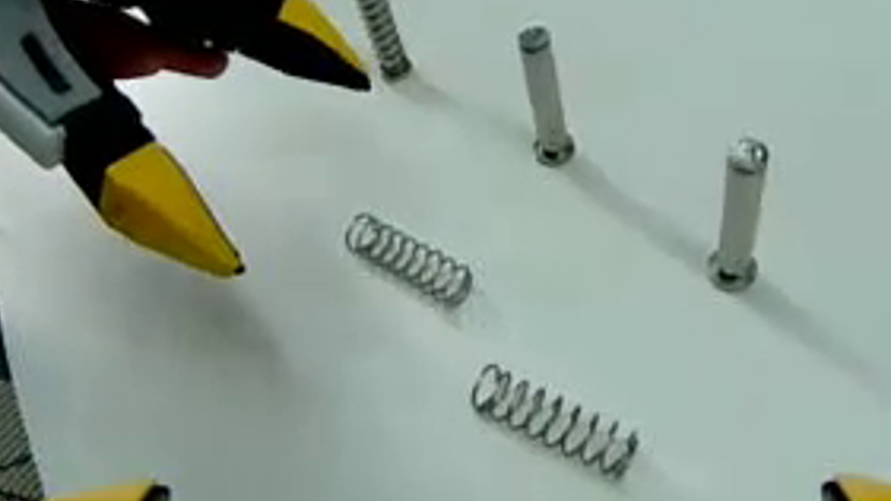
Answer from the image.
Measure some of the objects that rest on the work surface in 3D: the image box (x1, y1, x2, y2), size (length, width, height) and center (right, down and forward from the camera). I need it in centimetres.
1. silver metal pin: [707, 136, 771, 292]; [1.3, 0.9, 5.7]; [8.8, -0.7, 18.9] cm

